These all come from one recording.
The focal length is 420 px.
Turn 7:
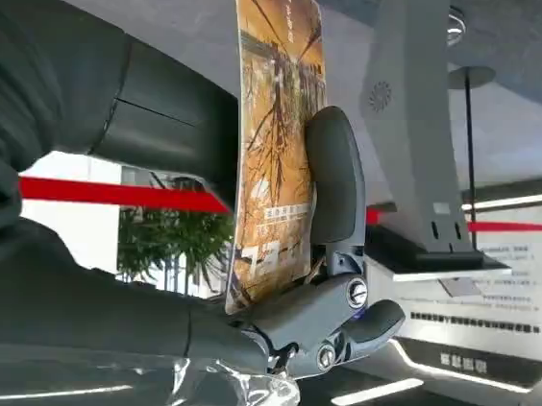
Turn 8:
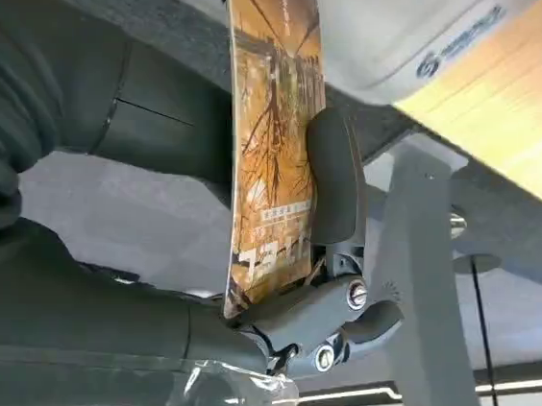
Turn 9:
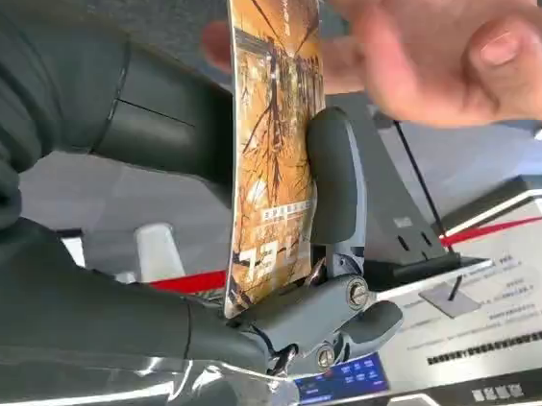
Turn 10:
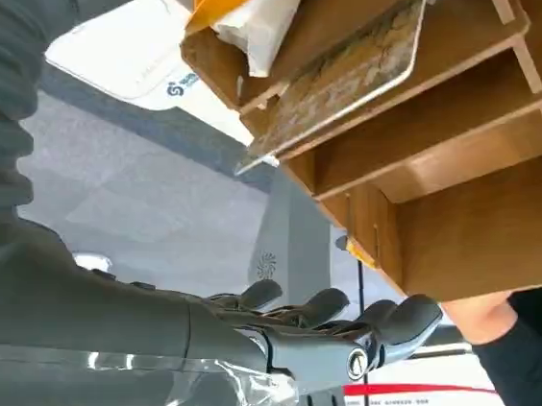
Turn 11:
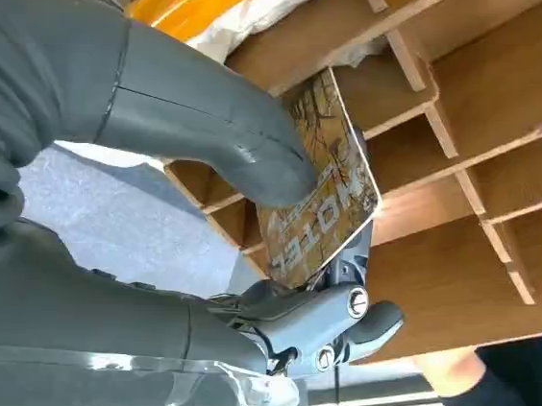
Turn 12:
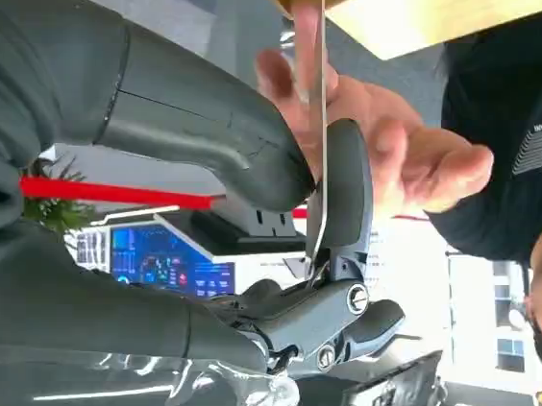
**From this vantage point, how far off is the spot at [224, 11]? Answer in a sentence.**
I'd say 1.40 m.

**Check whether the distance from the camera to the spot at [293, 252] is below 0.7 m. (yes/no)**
no

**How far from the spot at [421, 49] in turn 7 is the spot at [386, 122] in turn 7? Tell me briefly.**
Estimated: 0.26 m.

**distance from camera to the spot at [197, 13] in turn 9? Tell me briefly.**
1.47 m or so.

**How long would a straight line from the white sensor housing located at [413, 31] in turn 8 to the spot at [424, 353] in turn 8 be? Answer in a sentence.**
It comes to 1.11 m.

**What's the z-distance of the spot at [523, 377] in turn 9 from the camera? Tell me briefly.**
Roughly 5.14 m.

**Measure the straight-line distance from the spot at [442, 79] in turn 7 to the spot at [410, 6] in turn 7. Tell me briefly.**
Looks like 0.24 m.

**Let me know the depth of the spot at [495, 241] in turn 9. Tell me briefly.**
Around 5.50 m.

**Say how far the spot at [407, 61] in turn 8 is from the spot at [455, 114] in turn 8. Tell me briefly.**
0.07 m

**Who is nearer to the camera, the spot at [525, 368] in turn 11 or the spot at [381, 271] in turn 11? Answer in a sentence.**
That's the spot at [381, 271] in turn 11.

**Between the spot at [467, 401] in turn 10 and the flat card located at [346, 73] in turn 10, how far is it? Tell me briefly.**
About 6.11 m.

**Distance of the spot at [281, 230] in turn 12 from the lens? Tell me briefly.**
1.33 m.

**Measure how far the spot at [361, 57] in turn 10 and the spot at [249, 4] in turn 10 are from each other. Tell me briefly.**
Somewhere around 0.05 m.

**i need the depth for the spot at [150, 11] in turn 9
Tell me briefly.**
About 1.41 m from the camera.

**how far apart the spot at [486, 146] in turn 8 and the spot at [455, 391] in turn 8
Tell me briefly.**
Straight line: 1.05 m.

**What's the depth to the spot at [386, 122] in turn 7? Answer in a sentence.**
I'd say 1.25 m.

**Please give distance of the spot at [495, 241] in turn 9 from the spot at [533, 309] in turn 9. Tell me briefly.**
About 1.00 m.

